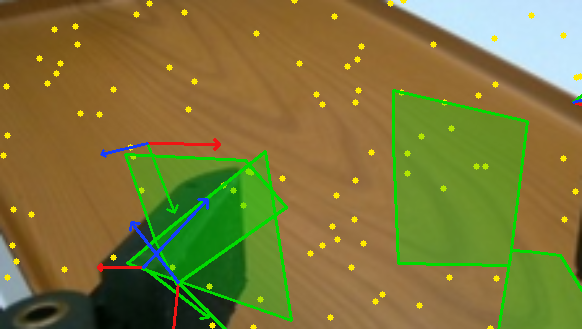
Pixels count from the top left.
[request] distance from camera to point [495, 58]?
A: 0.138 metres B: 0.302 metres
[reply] B
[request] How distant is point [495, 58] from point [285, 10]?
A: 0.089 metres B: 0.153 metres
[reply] B
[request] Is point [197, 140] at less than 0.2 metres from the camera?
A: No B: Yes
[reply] A
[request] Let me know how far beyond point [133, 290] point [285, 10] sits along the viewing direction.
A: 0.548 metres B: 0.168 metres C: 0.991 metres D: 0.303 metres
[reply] D
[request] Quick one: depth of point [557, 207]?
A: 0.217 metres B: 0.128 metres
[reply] A
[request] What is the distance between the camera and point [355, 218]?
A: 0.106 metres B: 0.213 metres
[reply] B
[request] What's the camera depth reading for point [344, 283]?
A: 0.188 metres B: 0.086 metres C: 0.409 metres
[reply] A
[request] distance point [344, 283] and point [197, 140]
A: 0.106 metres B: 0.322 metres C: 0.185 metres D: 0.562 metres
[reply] A
